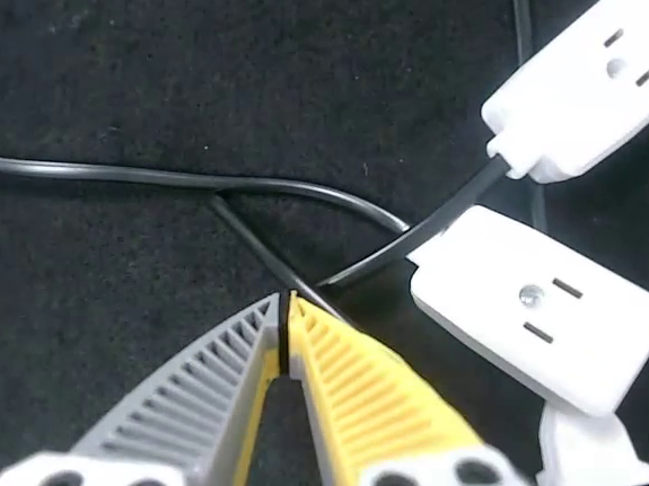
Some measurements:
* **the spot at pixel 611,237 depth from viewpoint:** 13.8 cm.
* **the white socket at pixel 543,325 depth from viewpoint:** 11.1 cm.
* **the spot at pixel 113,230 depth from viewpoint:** 14.2 cm.
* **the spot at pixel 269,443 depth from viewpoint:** 13.5 cm.
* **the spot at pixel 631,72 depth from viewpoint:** 11.9 cm.
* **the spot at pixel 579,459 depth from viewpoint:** 11.7 cm.
